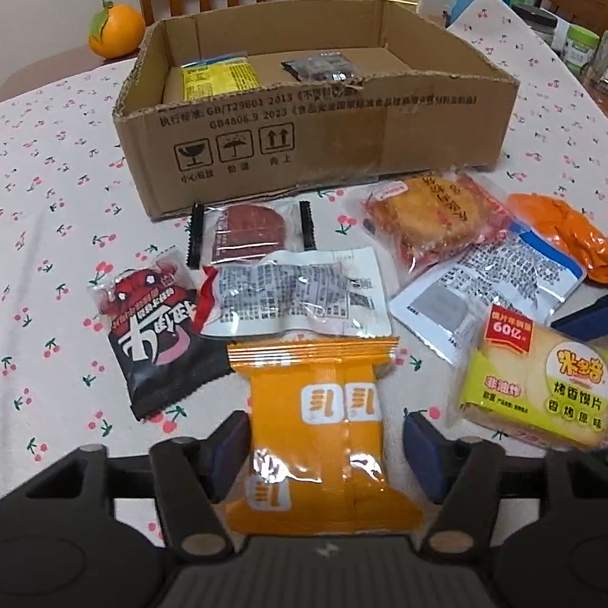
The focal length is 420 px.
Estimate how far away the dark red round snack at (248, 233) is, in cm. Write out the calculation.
True span ≈ 4.0 cm
Endpoints: (216, 233), (285, 233)
Span in pixels = 285 - 216 = 69 px
Distance from the camera = focal length * true span / span in pixels = 420 * 4.0 / 69 = 24.3 cm
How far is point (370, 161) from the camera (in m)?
0.252
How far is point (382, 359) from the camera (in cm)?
17.1
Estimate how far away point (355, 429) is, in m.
0.145
